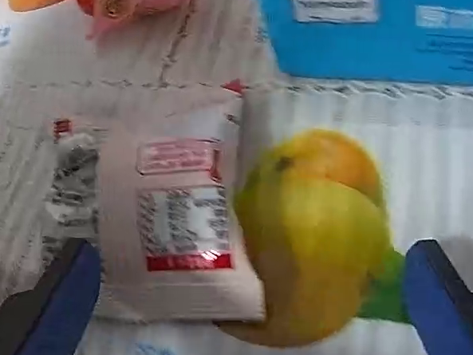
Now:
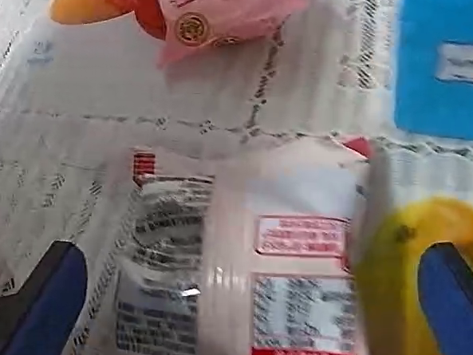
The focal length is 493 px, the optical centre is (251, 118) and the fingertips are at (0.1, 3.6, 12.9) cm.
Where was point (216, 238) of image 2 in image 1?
[111, 170]
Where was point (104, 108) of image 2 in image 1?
[47, 78]
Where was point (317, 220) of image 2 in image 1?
[188, 142]
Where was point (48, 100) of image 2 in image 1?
[4, 76]
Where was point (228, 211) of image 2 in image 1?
[122, 147]
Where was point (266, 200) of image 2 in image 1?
[152, 134]
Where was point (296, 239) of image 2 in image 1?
[171, 159]
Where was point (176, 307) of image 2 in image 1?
[85, 232]
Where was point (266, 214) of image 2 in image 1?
[147, 143]
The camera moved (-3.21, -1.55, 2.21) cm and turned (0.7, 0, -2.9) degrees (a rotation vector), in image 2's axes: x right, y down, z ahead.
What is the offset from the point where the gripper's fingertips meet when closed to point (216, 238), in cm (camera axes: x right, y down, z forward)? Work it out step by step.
Same point in image 1: (111, 170)
Lens distortion: small
Corrected for the turn = (111, 170) rotated by (-0.7, 0, 2.9) degrees = (108, 169)
Parallax in x = 108 - 216 = -108 px
Pixels from centre = 108 - 251 = -143 px
Depth = (focal length * move right - pixels from centre * move ahead) / parallax = (493 * (-3.21) - (-143) * 2.21) / (-108) = (-1582.53 - (-316.03)) / (-108) = -1266.5 / (-108) = 11.7 cm
Right of the camera = (x - centre x) * depth / focal length = (216 - 251) * 11.7 / 493 = -0.8 cm
Down from the camera = (y - centre y) * depth / focal length = (238 - 118) * 11.7 / 493 = 2.8 cm
From the fingertips = (right, down, depth) - fingertips = (-0.8, 2.8, 11.7) - (0.1, 3.6, 12.9) = (-0.9, -0.8, -1.2) cm
If I closed now, would that point be between the fingertips? maybe
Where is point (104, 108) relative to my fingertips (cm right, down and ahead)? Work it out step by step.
Same point in image 1: (47, 78)
Lens distortion: too large to triangulate
Depth ~ 17.2 cm
Right of the camera ~ -5.3 cm
Down from the camera ~ -0.3 cm
From the fingertips = (right, down, depth) - fingertips = (-5.3, -0.3, 17.2) - (0.1, 3.6, 12.9) = (-5.4, -3.9, 4.3) cm
If I closed now, would that point be between the fingertips? no
